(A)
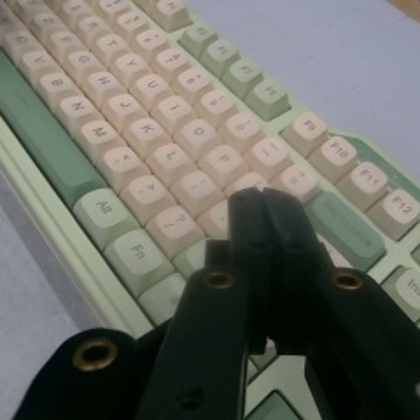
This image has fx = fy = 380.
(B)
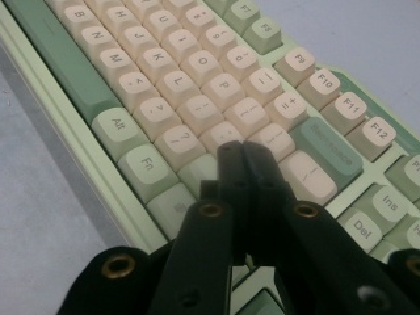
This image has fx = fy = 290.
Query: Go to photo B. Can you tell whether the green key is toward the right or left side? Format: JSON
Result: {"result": "right"}
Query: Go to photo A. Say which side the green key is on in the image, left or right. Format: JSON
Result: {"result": "right"}
